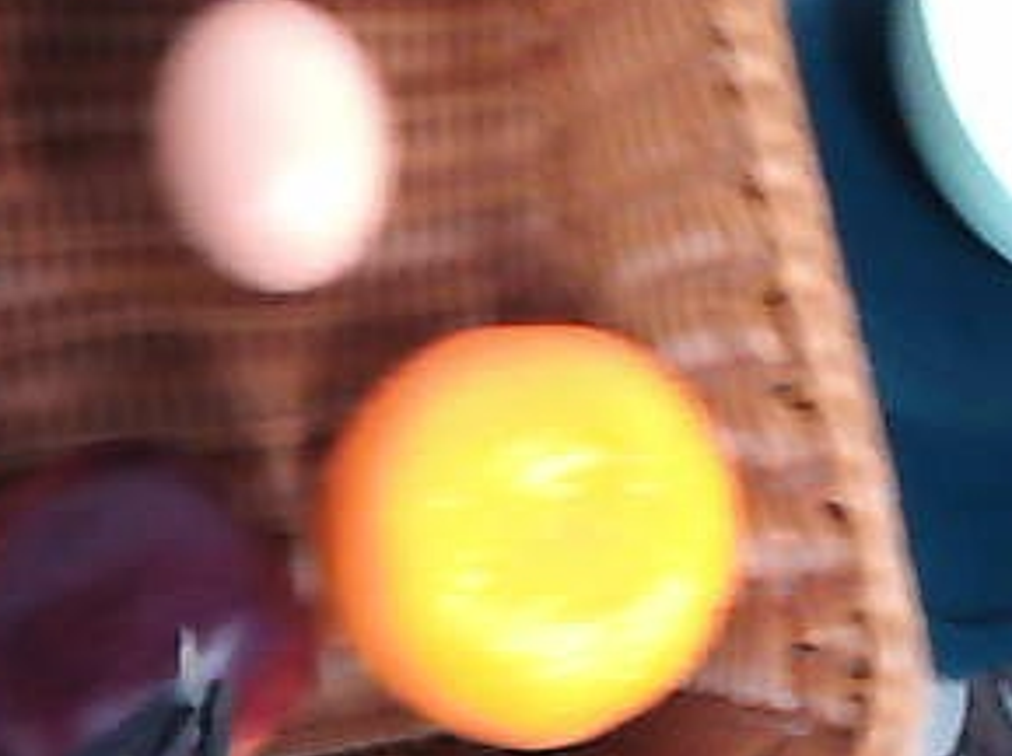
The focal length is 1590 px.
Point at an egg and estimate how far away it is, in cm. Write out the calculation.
Location: (274, 148)
Edge pixels: (155, 143), (393, 143)
Size in pixels = 393 - 155 = 238 px
True size ≈ 4.5 cm
Depth = focal length * true size / size in pixels = 1590 * 4.5 / 238 = 30.1 cm
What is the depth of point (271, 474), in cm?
32.2
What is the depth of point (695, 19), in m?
0.328
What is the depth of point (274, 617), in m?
0.262
